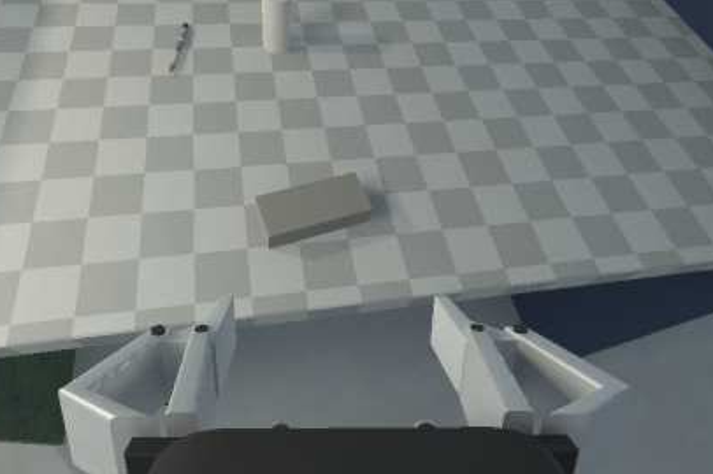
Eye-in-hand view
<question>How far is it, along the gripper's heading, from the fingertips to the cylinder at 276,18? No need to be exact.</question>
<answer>The cylinder at 276,18: 38 cm.</answer>
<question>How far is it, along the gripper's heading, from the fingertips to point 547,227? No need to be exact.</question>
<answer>Point 547,227: 25 cm.</answer>
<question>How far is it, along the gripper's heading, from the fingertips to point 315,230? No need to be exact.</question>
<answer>Point 315,230: 21 cm.</answer>
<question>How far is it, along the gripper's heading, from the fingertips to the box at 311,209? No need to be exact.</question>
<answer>The box at 311,209: 22 cm.</answer>
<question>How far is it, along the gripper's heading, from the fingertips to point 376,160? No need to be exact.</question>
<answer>Point 376,160: 30 cm.</answer>
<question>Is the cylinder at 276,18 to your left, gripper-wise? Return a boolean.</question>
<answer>True</answer>
